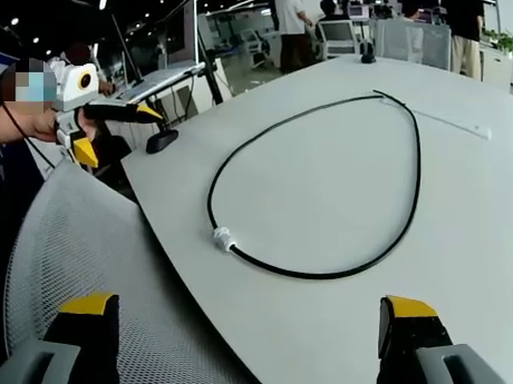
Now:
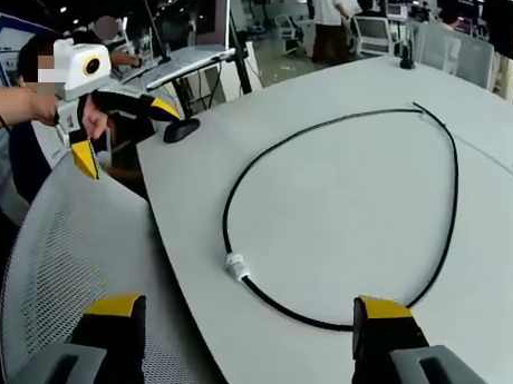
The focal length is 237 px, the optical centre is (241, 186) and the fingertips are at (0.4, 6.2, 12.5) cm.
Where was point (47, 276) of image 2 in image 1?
[49, 272]
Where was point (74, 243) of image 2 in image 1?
[72, 241]
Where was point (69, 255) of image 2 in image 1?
[69, 252]
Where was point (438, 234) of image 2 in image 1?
[404, 195]
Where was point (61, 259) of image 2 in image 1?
[62, 256]
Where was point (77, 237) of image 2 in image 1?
[76, 232]
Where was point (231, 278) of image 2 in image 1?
[220, 250]
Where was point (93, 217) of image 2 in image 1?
[88, 218]
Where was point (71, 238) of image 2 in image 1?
[70, 238]
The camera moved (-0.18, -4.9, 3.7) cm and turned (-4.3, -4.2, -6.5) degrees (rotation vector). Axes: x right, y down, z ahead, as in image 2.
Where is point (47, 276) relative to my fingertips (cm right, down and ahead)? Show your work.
In image 1: (49, 272)
Lens distortion: too large to triangulate
Depth by eye ≈ 15.9 cm
Right of the camera ≈ -18.9 cm
Down from the camera ≈ 8.8 cm
From the fingertips = (right, down, depth) - fingertips = (-18.9, 8.8, 15.9) - (0.4, 6.2, 12.5) = (-19.3, 2.6, 3.4) cm
Would closing now pinch that exact spot? no
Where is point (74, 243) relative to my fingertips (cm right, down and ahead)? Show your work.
In image 1: (72, 241)
Lens distortion: too large to triangulate
Depth by eye ≈ 21.8 cm
Right of the camera ≈ -19.4 cm
Down from the camera ≈ 6.6 cm
From the fingertips = (right, down, depth) - fingertips = (-19.4, 6.6, 21.8) - (0.4, 6.2, 12.5) = (-19.8, 0.4, 9.3) cm
Would closing now pinch that exact spot? no
